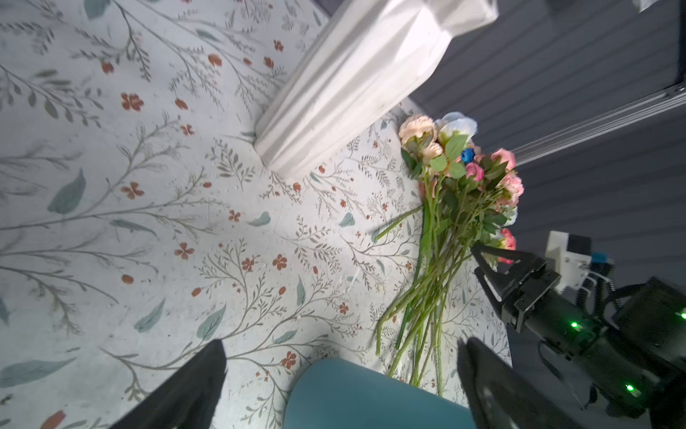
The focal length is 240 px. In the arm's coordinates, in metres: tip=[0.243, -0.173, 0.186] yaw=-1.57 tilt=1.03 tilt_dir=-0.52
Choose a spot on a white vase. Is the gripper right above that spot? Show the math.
White vase: pixel (377, 51)
Going straight down, the gripper lands at: (219, 333)
Offset right in the image ≈ 0.023 m
Offset up in the image ≈ 0.166 m
Image right, in the arm's axes = (cos(yaw), sin(yaw)) = (cos(-1.57), sin(-1.57)) = (0.001, -1.000)
Image up, in the arm's axes = (-sin(yaw), cos(yaw)) = (1.000, 0.001)
Move = offset right × image right + offset up × image up = 0.023 × (0.001, -1.000) + 0.166 × (1.000, 0.001) = (0.166, -0.023) m
Target = tip + move = (0.243, -0.173) + (0.166, -0.023) = (0.409, -0.196) m
Distance to move = √(0.166² + (-0.023)²) = 0.168 m
Lined up (within 0.02 m)? 0.168 ≥ 0.02, so no
